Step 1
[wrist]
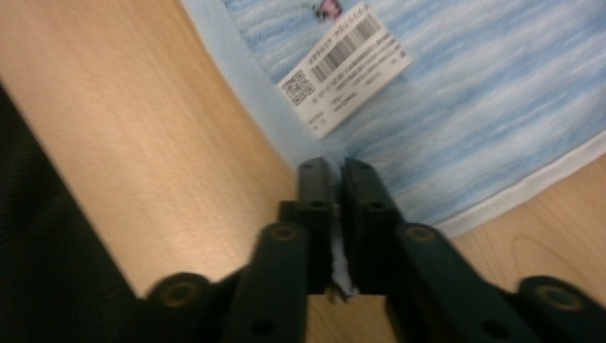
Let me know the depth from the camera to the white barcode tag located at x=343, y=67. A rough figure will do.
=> The white barcode tag located at x=343, y=67 sits about 0.12 m away.
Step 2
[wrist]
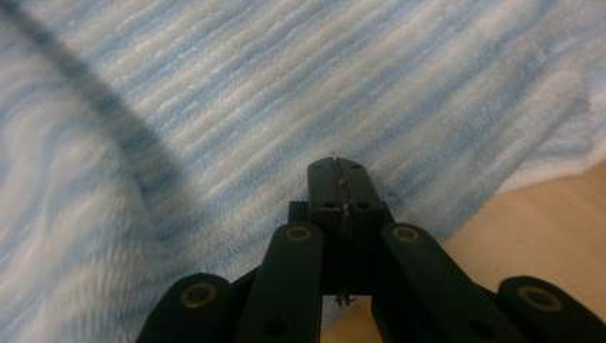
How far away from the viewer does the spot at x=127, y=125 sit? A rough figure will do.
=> About 0.12 m from the camera.
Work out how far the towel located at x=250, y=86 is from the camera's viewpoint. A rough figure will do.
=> I'd estimate 0.12 m.
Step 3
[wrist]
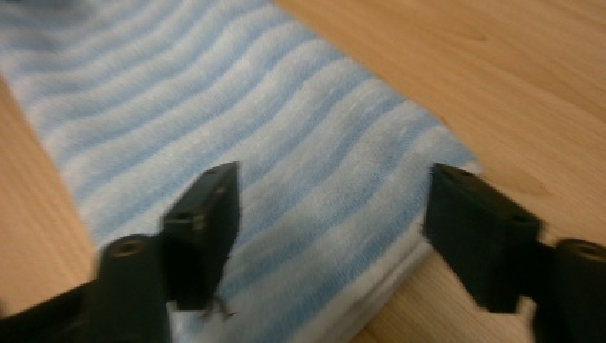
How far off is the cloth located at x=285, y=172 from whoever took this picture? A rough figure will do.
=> Its depth is about 0.14 m.
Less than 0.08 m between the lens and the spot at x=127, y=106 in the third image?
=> No.
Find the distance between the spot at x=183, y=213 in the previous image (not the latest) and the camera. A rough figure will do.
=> Roughly 0.12 m.
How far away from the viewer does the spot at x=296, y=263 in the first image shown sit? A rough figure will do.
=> Looks like 0.06 m.
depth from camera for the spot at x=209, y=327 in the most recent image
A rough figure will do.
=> Roughly 0.10 m from the viewpoint.
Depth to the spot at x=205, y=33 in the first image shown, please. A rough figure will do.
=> The spot at x=205, y=33 in the first image shown sits about 0.12 m away.
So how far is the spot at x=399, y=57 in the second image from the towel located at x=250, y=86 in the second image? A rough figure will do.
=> My estimate is 0.06 m.
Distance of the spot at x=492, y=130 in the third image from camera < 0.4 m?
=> Yes.
